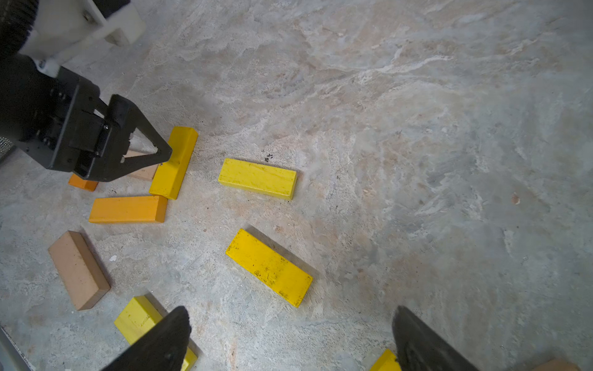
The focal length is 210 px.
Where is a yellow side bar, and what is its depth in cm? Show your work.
Location: (167, 181)
Endpoints: (162, 195), (186, 127)
Size in the image = √((186 - 162)² + (195 - 127)²) = 72 px
True size ≈ 9.0 cm
Distance from the camera = focal length × true size / size in the image = 210 × 9.0 / 72 = 26.2 cm
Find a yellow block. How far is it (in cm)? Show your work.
Location: (276, 272)
Endpoints: (231, 242), (305, 293)
Size in the image = √((305 - 231)² + (293 - 242)²) = 90 px
True size ≈ 9.1 cm
Distance from the camera = focal length × true size / size in the image = 210 × 9.1 / 90 = 21.2 cm
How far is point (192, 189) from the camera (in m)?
0.268
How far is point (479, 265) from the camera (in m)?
0.197
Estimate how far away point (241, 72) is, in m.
0.315
